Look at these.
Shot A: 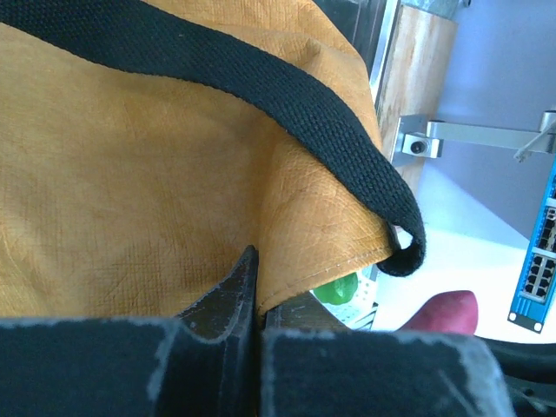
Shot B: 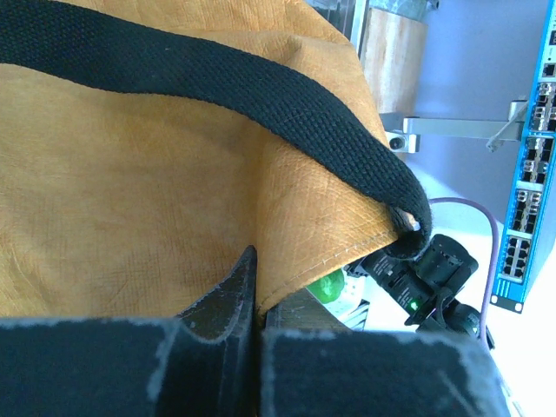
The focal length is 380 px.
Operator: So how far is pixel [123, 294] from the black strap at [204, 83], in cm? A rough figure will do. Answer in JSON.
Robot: {"result_cm": 9}
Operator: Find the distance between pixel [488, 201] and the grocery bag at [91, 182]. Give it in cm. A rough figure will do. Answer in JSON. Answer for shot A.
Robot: {"result_cm": 79}
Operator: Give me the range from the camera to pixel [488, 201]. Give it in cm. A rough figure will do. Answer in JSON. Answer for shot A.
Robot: {"result_cm": 77}
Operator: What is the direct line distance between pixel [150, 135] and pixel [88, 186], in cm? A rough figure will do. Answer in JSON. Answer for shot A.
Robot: {"result_cm": 3}
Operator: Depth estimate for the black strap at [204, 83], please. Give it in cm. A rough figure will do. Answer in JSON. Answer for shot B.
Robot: {"result_cm": 11}
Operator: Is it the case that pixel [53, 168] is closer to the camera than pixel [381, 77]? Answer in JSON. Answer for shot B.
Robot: {"result": true}
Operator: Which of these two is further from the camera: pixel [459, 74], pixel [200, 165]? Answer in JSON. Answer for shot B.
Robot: {"result": "pixel [459, 74]"}
